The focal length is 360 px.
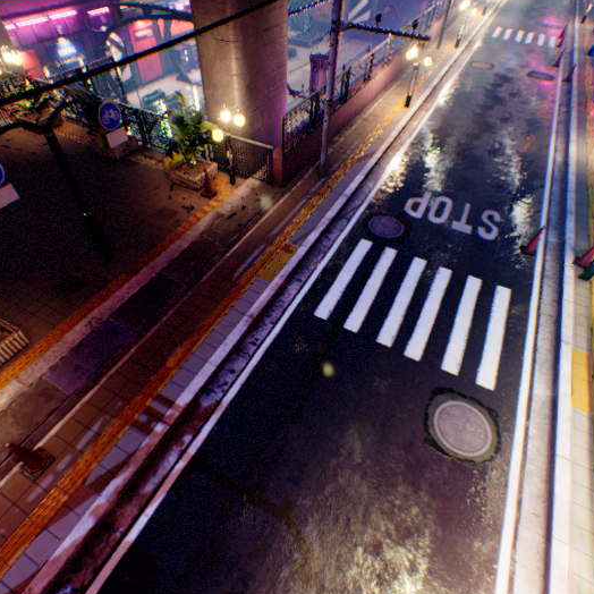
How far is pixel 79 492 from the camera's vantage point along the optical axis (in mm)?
5736

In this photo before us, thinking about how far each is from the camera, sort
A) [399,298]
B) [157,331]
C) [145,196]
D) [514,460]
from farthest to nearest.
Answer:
1. [145,196]
2. [399,298]
3. [157,331]
4. [514,460]

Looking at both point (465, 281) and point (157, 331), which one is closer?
point (157, 331)

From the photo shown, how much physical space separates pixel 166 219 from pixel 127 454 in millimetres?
6251

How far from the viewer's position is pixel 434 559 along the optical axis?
17.8 feet

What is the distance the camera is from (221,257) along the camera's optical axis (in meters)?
9.37

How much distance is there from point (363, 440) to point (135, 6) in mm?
28755

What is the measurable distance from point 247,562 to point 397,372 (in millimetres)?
4277

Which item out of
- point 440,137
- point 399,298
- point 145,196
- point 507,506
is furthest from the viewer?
point 440,137

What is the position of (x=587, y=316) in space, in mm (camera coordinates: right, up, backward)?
(6818, -462, -8410)

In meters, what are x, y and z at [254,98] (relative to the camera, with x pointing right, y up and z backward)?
(-1.30, 6.12, -11.18)

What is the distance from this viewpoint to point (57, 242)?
9.33m

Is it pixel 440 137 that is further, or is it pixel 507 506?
pixel 440 137

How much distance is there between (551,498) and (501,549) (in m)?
1.22

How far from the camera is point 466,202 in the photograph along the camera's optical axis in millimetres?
11773

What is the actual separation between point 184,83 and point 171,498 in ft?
120

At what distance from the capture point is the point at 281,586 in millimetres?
5187

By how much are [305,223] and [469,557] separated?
26.8 feet

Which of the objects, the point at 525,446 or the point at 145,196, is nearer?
the point at 525,446

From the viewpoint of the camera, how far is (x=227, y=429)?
667cm

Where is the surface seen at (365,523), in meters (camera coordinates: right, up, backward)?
(1.09, -3.59, -5.73)

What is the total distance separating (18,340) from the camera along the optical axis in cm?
699

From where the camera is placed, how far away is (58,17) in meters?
24.3
